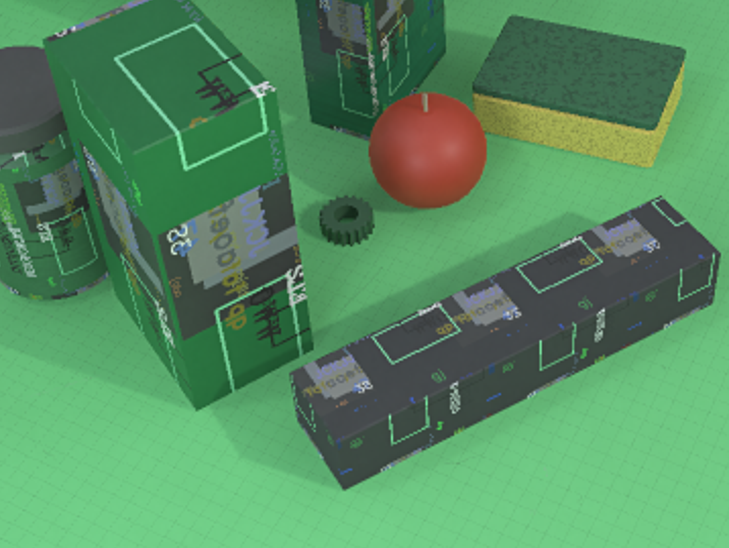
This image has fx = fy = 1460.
- depth to pixel x=567, y=66: 78 centimetres
- pixel x=469, y=192 z distance from camera: 75 centimetres
- range to pixel x=220, y=88: 58 centimetres
